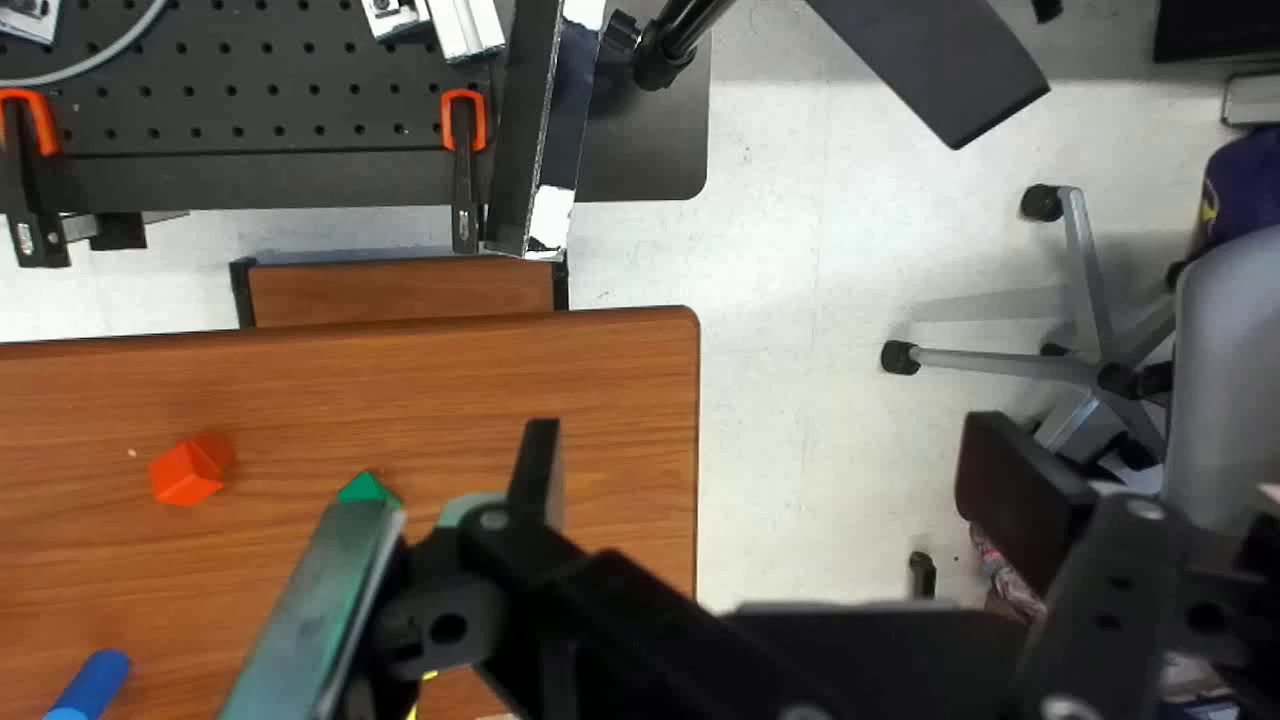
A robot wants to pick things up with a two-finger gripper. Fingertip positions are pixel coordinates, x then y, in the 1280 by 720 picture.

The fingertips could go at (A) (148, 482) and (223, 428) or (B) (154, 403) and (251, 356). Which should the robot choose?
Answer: A

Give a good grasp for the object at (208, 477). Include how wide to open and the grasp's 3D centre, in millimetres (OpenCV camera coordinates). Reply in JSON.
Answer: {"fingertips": [[147, 427], [246, 501]], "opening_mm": 79, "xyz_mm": [-300, 70, 499]}

